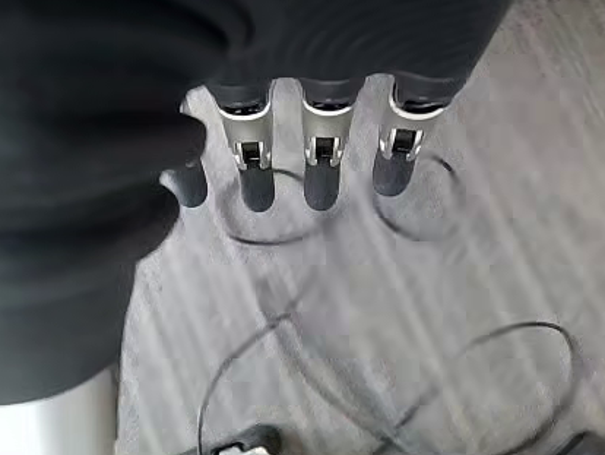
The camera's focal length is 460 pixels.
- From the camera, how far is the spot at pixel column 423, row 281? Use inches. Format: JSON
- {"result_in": 24.5}
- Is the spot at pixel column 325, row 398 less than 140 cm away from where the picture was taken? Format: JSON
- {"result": true}
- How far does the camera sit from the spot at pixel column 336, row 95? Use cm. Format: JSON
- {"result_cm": 14.1}
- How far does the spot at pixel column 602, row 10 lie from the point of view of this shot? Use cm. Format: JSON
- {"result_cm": 67.8}
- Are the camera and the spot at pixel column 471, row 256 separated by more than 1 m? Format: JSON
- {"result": false}
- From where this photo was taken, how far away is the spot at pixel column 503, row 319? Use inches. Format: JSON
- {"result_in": 24.2}
